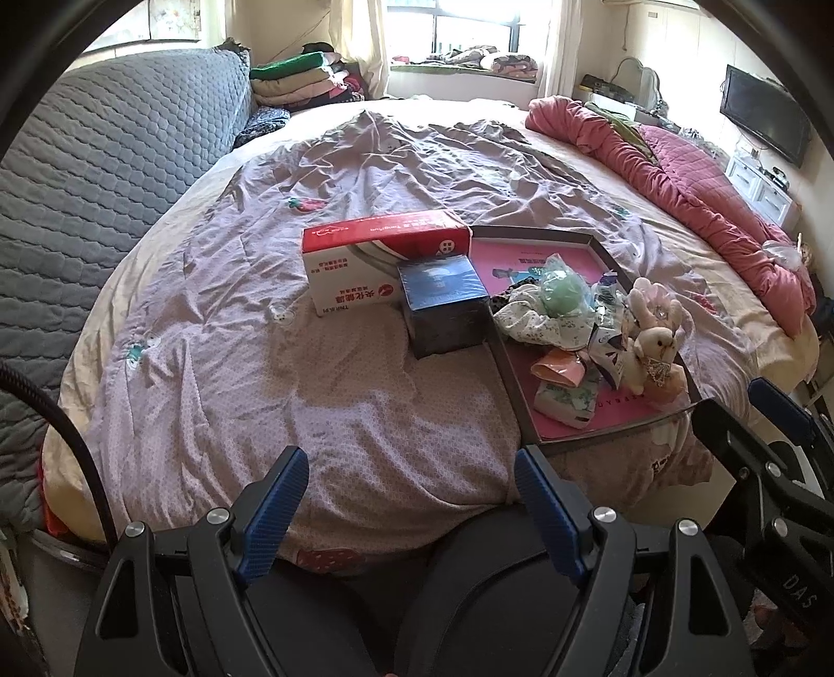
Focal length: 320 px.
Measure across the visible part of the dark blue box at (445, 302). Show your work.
Actual span ~ 9.5 cm
Edge pixels: (440, 258), (451, 350)
Span in the image = sqrt((451 - 440)**2 + (350 - 258)**2) = 93 px
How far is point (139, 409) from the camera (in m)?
0.251
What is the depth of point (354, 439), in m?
0.252
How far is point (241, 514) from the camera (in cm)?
7.2
